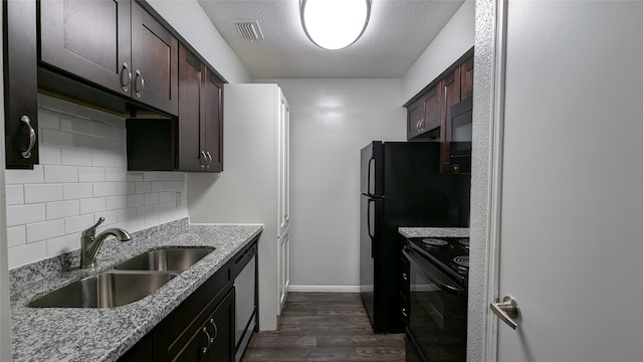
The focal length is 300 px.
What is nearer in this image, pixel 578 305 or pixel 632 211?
pixel 632 211

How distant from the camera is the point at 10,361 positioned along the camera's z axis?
477mm

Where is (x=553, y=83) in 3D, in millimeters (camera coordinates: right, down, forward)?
(559, -234, 715)

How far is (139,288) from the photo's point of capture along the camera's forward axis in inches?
56.4

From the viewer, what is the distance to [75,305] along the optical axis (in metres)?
1.26

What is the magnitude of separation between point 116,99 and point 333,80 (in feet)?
8.40

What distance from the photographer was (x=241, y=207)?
8.49ft

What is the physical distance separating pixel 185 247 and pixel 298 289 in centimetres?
190

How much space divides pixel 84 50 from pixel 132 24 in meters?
0.36

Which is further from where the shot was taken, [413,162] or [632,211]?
[413,162]

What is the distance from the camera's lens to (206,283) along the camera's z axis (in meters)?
1.42

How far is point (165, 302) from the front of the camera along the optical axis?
105 cm

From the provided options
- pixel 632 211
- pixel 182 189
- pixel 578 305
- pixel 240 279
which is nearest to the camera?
pixel 632 211

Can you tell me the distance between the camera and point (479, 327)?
40.9 inches

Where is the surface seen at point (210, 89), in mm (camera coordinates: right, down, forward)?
(-860, -705, 2295)

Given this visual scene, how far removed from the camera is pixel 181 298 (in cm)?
112

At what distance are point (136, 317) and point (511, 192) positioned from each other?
3.96 feet

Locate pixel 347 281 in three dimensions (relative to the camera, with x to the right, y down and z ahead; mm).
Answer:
(306, 1195, 3541)

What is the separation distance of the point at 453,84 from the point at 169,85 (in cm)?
197

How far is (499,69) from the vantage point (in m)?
0.91

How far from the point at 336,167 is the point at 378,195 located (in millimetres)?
1034

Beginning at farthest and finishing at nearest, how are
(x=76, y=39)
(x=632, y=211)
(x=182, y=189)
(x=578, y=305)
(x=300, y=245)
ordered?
(x=300, y=245), (x=182, y=189), (x=76, y=39), (x=578, y=305), (x=632, y=211)

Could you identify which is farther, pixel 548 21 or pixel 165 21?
pixel 165 21
